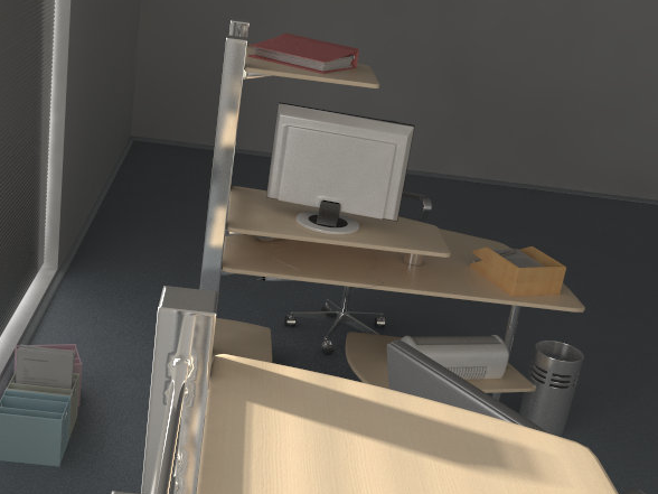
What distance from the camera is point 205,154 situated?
8.01 metres

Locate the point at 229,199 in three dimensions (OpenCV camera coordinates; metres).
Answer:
(-0.39, -0.19, 3.94)

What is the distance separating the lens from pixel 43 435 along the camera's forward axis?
352cm

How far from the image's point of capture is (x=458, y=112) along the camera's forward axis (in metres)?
8.21

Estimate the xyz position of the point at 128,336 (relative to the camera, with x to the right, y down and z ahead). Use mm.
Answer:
(-954, 425, 4665)

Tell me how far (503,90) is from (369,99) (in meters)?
1.08

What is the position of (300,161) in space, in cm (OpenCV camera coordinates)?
(-11, -32, 377)

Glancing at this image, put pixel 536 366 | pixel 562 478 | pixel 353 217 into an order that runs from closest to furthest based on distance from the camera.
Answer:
pixel 562 478 → pixel 353 217 → pixel 536 366

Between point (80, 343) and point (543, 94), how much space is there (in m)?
4.97

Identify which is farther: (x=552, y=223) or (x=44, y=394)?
(x=552, y=223)

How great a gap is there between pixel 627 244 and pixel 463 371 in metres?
3.64

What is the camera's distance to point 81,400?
4040mm

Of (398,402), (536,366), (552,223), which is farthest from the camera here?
(552,223)

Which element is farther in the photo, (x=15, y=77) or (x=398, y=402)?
(x=15, y=77)

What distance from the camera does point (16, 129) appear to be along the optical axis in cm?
416

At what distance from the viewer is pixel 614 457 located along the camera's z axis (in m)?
4.27

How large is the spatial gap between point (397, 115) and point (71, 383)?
495 centimetres

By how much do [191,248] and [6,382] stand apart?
202 centimetres

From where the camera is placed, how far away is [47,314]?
4.77 meters

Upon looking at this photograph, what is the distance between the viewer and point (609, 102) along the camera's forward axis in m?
8.26

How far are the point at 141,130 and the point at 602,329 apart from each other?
418 centimetres

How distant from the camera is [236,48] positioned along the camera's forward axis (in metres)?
3.41

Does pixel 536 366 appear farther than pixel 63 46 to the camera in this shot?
No
